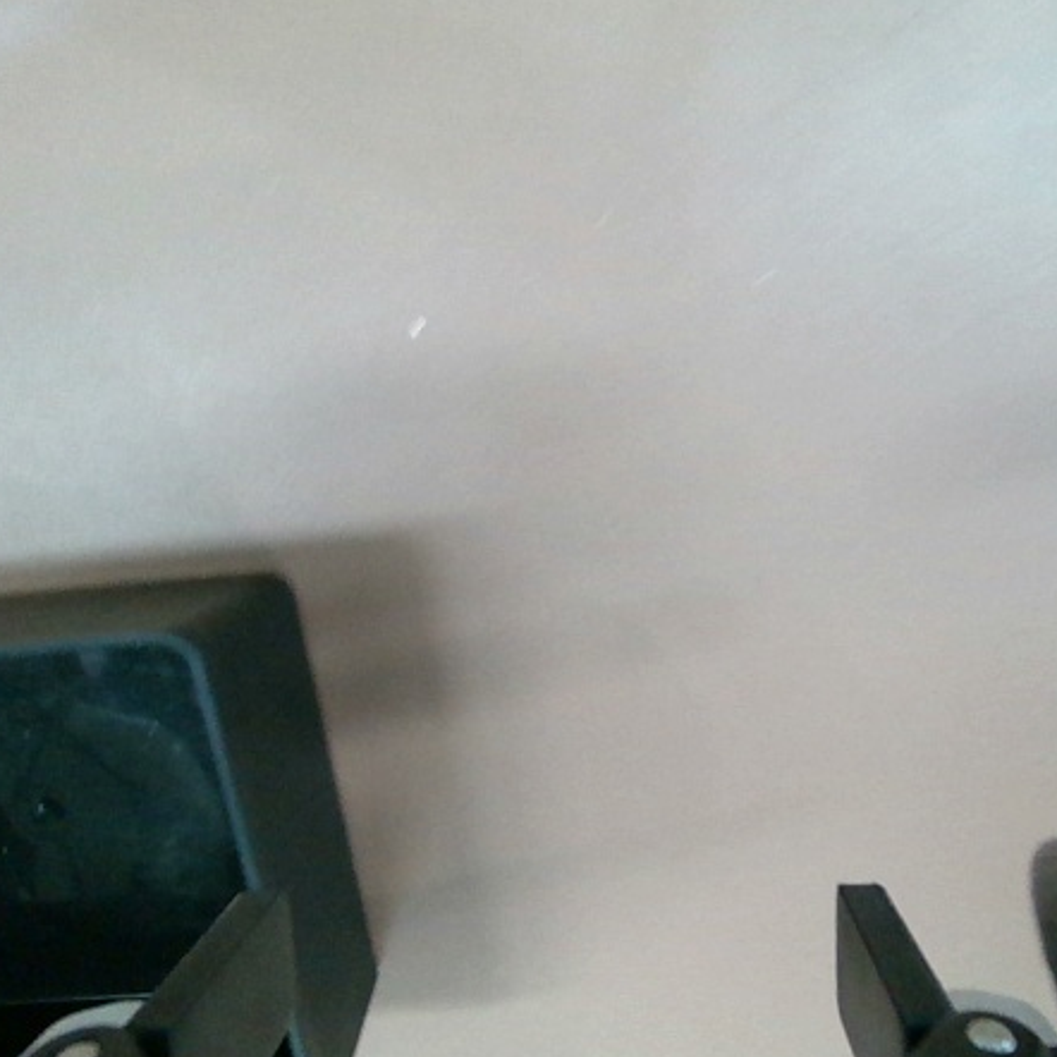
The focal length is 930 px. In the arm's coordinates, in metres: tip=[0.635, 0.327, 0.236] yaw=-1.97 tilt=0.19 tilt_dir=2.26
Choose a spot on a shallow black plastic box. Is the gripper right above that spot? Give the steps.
Shallow black plastic box: at (297, 776)
Spot straight below the gripper: (644, 543)
Error right in the image ≈ -0.142 m
Error up in the image ≈ -0.088 m
Image right, in the arm's axes = (cos(yaw), sin(yaw)) = (cos(-1.97), sin(-1.97)) = (-0.389, -0.921)
Image up, in the arm's axes = (-sin(yaw), cos(yaw)) = (0.921, -0.389)
Move = error right · image right + error up · image up = -0.142 · (-0.389, -0.921) + (-0.088) · (0.921, -0.389) = (-0.026, 0.165) m
Target = tip + move = (0.635, 0.327) + (-0.026, 0.165) = (0.609, 0.492) m
Distance to move = √((-0.026)² + 0.165²) = 0.167 m
Lined up (within 0.02 m)? 0.167 ≥ 0.02, so no
